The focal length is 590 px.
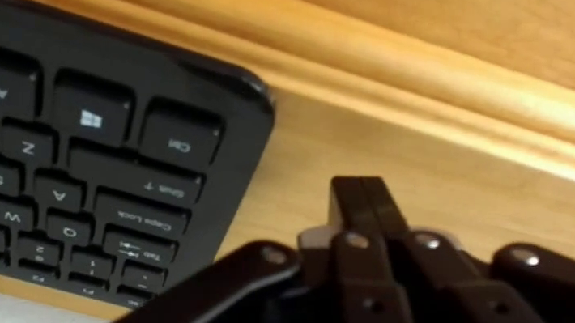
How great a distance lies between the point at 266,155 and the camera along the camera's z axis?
0.19m

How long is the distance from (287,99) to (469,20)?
0.07 meters

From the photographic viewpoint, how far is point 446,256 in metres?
0.12

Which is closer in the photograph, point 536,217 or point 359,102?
point 359,102

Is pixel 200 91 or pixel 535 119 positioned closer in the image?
pixel 200 91

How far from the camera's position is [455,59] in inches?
6.82

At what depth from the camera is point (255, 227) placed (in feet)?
0.74

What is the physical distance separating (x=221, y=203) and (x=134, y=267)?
0.159ft

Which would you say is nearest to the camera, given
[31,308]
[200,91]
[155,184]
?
[200,91]

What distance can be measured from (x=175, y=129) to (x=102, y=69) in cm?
2.4

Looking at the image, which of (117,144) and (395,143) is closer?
(117,144)

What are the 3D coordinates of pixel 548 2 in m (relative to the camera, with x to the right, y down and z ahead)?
(0.083, -0.051, 0.196)

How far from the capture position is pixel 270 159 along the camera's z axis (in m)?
0.19

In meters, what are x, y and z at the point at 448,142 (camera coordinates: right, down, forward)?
(0.047, -0.006, 0.179)

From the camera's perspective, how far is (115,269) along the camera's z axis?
0.21 m

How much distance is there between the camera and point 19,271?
0.708 feet

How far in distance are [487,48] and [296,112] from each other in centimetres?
7.5

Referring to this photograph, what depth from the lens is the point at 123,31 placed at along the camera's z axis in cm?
14.2

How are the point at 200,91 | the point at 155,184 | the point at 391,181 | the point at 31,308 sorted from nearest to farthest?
the point at 200,91 < the point at 155,184 < the point at 391,181 < the point at 31,308

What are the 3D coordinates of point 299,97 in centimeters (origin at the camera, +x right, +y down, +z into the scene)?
(0.3, -1.8, 16.8)

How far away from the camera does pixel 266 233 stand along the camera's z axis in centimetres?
22.9

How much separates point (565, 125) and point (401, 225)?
0.244ft

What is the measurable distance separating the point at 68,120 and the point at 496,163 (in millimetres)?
125
